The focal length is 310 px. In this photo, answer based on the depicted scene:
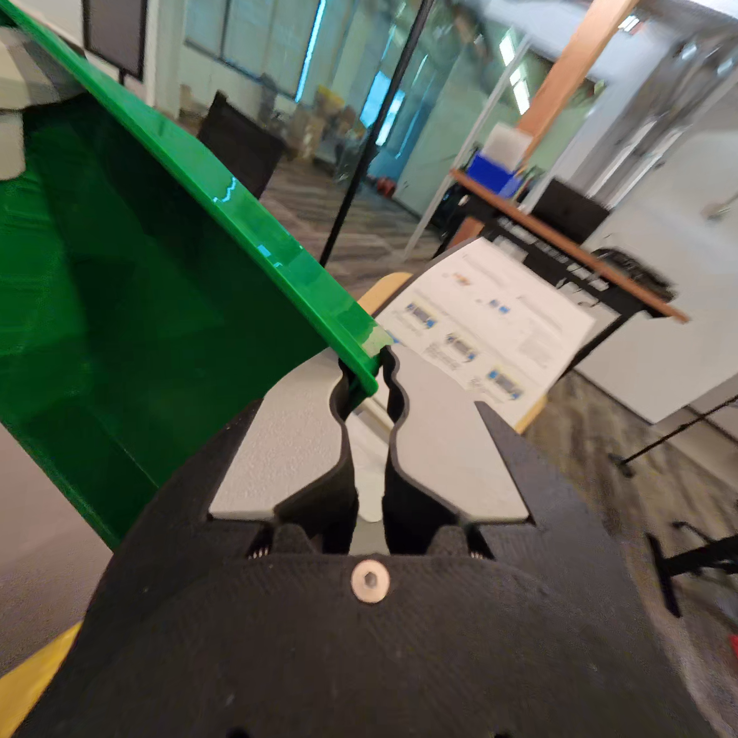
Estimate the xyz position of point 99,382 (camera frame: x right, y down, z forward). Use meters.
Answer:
(-0.203, 0.010, 0.234)

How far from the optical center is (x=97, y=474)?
221 millimetres

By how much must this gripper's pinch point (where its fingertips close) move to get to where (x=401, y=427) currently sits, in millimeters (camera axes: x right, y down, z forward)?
(8, 26, -60)

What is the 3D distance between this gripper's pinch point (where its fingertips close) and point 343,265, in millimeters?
3223

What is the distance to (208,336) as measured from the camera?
20.7cm

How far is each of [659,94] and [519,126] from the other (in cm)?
175.8

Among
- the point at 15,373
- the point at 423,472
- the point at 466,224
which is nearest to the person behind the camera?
the point at 423,472

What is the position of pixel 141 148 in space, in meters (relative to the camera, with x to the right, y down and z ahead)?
(-0.124, -0.120, 0.169)

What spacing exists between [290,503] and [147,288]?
209 mm

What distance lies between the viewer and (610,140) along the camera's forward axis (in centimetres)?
329.3

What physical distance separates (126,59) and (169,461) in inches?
72.32

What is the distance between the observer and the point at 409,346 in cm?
52.0

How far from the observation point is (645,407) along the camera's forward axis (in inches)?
154.79

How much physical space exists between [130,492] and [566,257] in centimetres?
181.0

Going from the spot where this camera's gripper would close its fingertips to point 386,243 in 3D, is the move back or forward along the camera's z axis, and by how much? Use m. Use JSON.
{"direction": "forward", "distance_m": 4.337}

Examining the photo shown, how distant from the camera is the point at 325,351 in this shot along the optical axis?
11.5 cm

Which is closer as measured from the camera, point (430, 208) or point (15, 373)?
point (15, 373)

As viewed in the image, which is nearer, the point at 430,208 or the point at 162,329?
the point at 162,329

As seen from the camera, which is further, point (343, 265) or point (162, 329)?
point (343, 265)

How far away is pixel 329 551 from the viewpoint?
43.8cm

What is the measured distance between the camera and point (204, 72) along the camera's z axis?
13.545 ft

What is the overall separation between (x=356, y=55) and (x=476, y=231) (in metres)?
4.547

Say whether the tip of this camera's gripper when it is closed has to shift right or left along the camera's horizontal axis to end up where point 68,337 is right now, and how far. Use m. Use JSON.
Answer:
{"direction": "left", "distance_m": 0.207}

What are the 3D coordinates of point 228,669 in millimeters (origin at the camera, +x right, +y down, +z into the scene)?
(-18, 39, 41)

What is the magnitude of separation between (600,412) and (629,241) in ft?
6.404

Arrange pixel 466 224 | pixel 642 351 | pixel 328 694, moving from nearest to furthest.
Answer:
pixel 328 694
pixel 466 224
pixel 642 351

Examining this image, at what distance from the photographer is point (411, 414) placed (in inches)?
3.47
